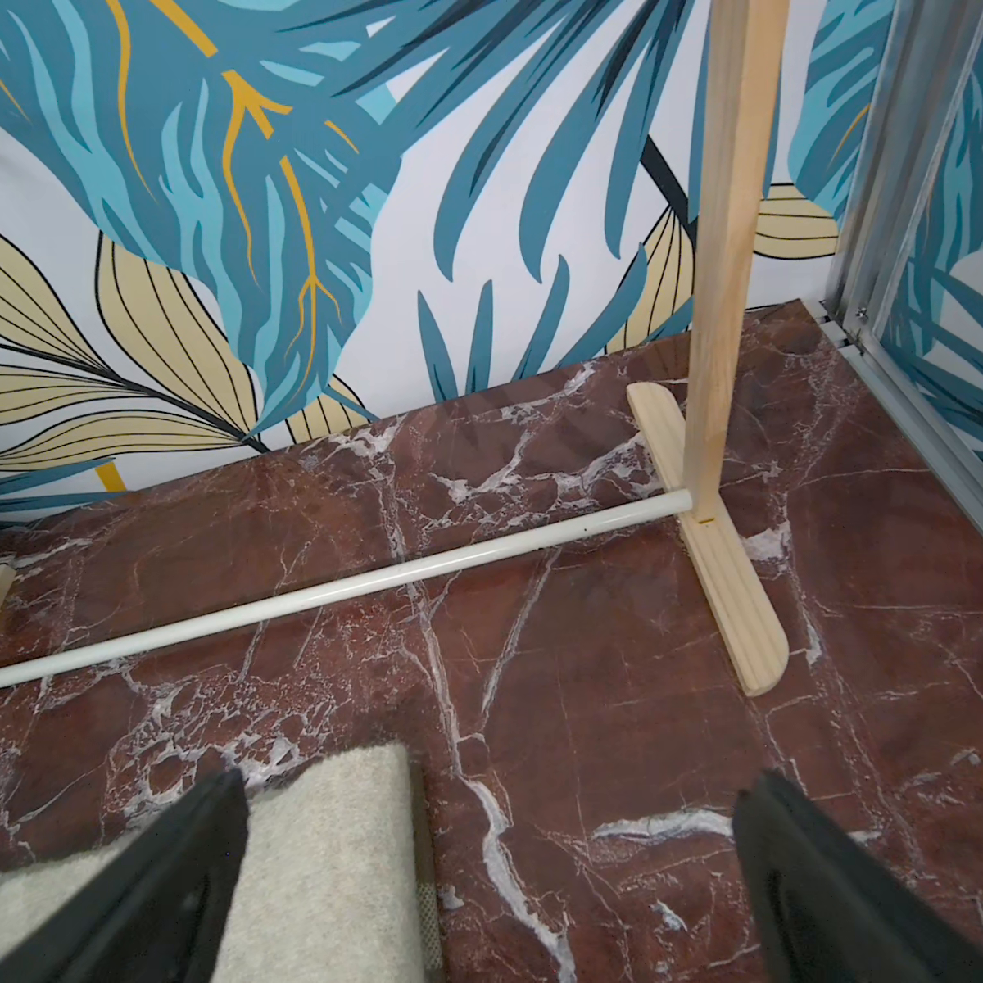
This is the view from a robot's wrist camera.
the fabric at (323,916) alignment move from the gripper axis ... 7.8cm to the left, 19.6cm down.
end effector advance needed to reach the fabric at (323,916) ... 8.3cm.
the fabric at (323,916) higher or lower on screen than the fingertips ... Lower.
